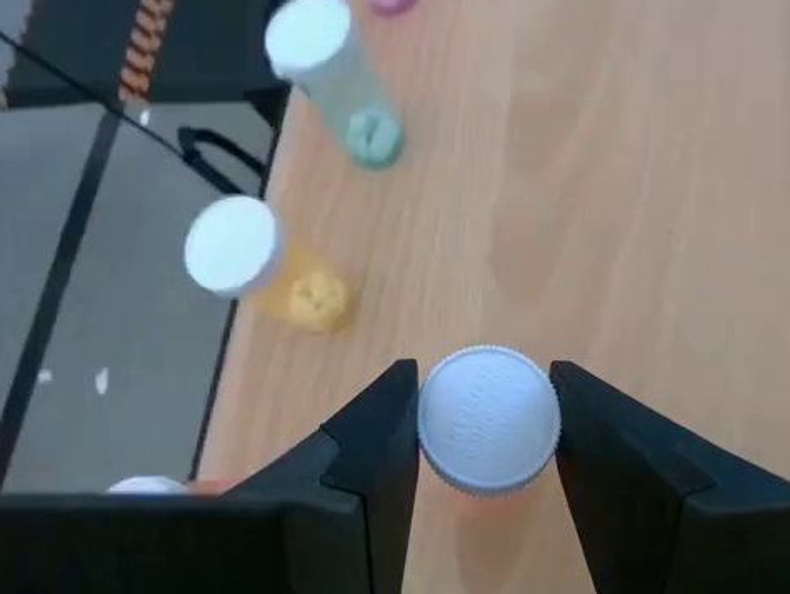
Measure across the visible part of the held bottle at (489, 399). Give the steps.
Physical span ~ 2.6 cm
Edges: (489, 346), (489, 494)
Apparent span = 494 - 346 = 148 px
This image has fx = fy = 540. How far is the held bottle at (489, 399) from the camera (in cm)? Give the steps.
Depth = focal length * physical span / apparent span = 540 * 2.6 / 148 = 9.5 cm
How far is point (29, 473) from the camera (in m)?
1.244
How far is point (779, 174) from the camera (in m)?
0.171
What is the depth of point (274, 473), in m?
0.065
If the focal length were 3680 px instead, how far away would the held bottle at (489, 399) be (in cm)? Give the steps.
Depth = focal length * physical span / apparent span = 3680 * 2.6 / 148 = 64.6 cm
